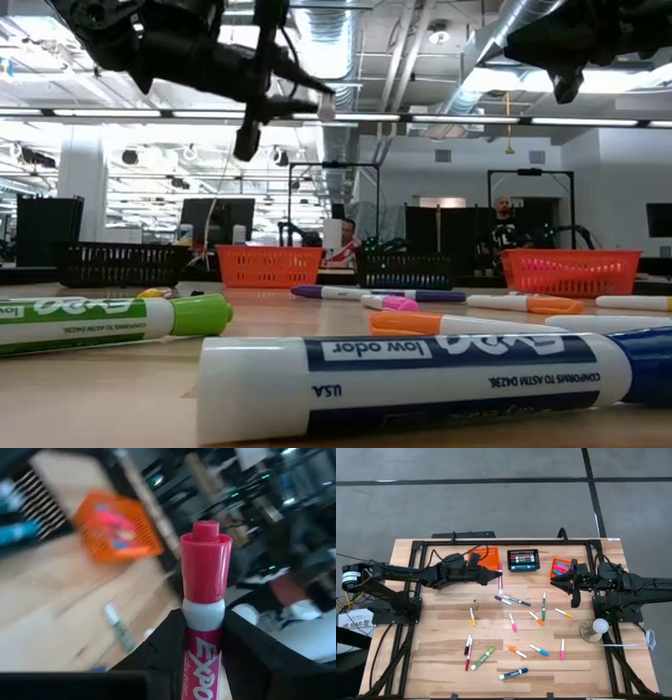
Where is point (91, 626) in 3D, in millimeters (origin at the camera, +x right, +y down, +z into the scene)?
(-104, 72, 347)

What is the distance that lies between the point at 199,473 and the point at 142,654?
1836 mm

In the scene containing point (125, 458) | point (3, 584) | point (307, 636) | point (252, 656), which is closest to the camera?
point (252, 656)

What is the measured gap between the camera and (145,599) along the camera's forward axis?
1.571ft

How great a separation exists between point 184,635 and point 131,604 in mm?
364

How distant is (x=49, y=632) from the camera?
0.955 ft

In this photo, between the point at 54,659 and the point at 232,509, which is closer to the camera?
the point at 54,659

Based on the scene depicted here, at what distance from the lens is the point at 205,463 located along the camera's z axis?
2.030m

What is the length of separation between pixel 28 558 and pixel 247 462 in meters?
2.196

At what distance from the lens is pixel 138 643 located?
16.09 inches

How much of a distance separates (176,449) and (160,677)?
4.418 m

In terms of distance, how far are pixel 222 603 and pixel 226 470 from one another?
2.402m

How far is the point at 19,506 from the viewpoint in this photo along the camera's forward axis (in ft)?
1.042

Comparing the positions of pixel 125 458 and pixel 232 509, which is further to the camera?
pixel 232 509

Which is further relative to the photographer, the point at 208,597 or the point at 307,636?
the point at 307,636

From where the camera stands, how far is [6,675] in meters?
0.036

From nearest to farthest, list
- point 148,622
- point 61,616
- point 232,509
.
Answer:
point 61,616 < point 148,622 < point 232,509

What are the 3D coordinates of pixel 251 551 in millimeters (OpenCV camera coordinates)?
(203, -56, 596)

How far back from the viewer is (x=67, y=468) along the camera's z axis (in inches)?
18.27

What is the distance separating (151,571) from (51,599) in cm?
26.5

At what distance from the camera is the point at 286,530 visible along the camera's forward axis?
0.996 feet

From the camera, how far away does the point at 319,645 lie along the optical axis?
11.683ft

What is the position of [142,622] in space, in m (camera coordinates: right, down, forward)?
(-0.045, 0.085, 0.441)
